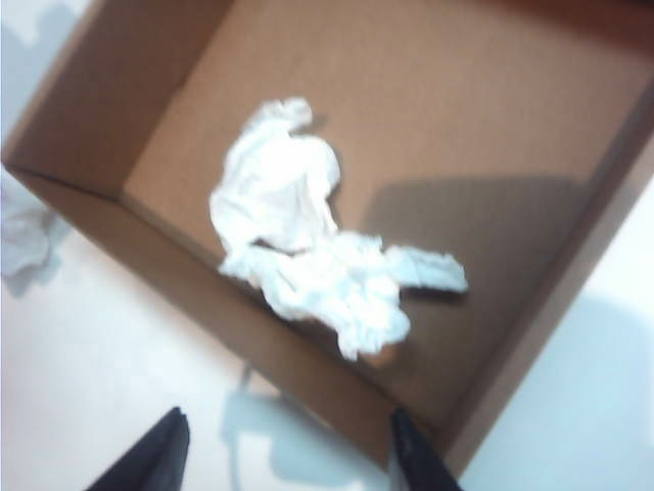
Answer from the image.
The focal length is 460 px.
(1) Tell me the distance between the camera and the spot at pixel <425, 362>. Report lengths in mm.
Solution: Roughly 178 mm.
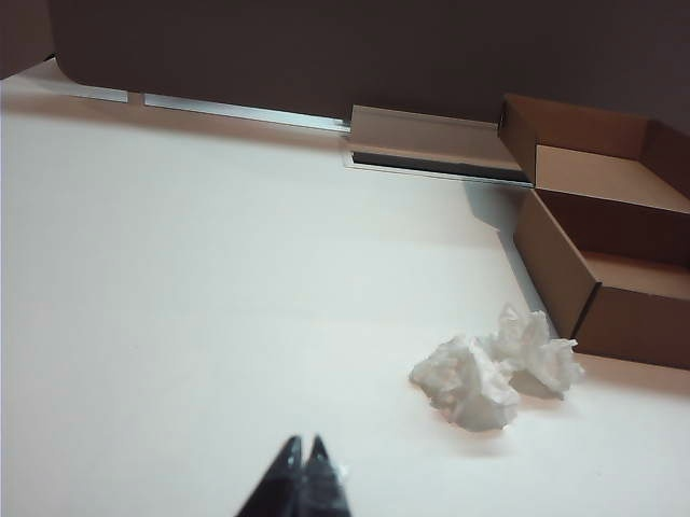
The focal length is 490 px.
(2) Tell me the distance between the camera and the spot at pixel <319, 392>. Report lengths in mm.
Solution: Roughly 306 mm.
